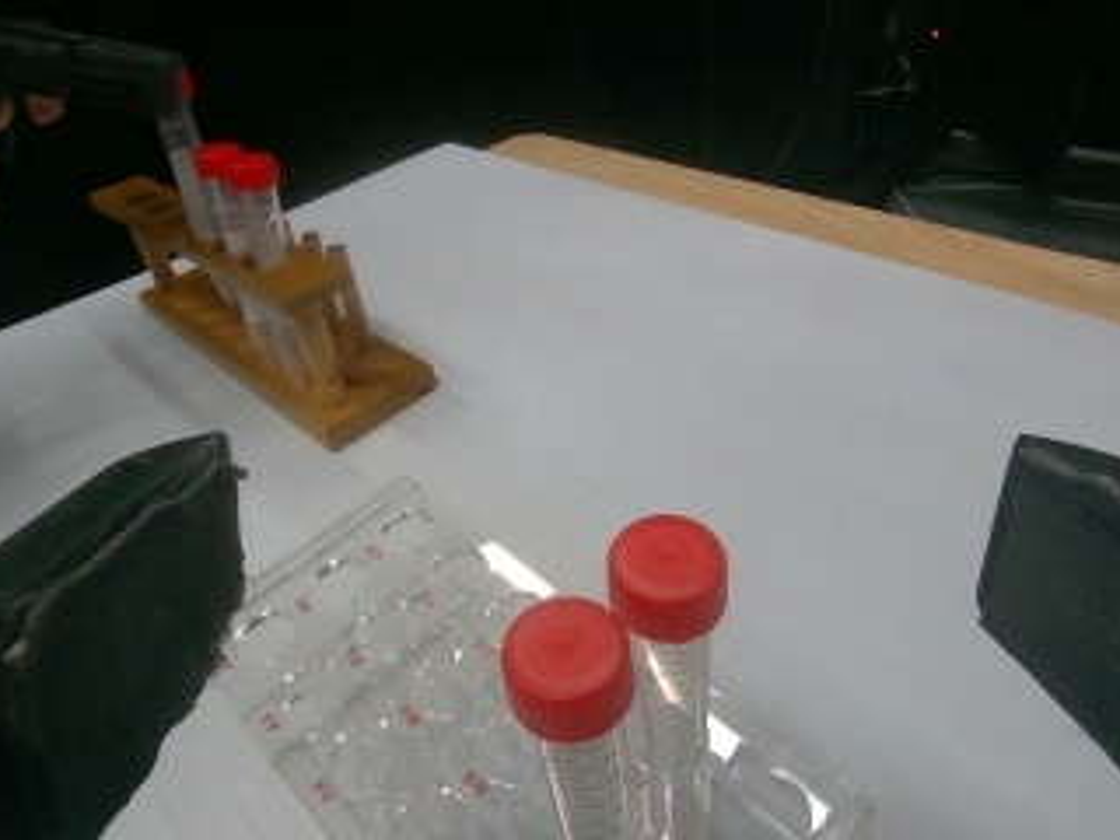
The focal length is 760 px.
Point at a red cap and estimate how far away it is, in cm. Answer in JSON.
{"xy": [565, 652], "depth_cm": 12.0}
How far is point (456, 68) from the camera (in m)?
1.443
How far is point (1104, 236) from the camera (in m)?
1.597
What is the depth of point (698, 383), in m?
0.376
